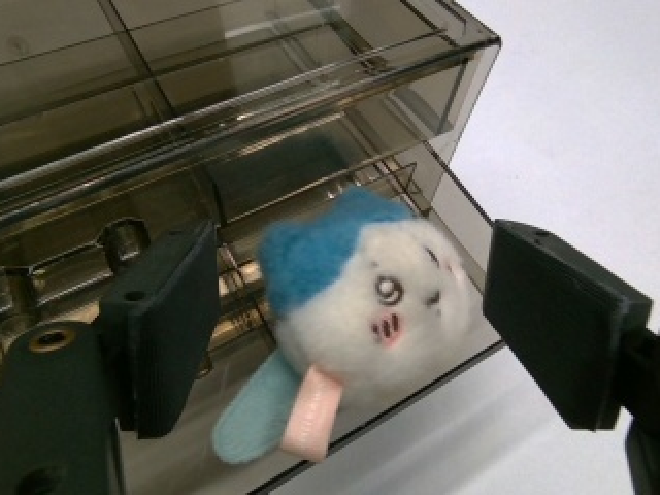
Report the depth value at the plush toy located at 361,295. (Use "not visible" if it's out of view.) 10.7 cm.
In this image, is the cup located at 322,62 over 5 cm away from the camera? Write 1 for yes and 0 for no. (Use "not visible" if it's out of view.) not visible
The surface at 77,213: more than 21 cm from the lens or not? Write 1 for yes and 0 for no. 0
Please tell me the depth of the surface at 576,277 as seen from the camera. 7.7 cm.
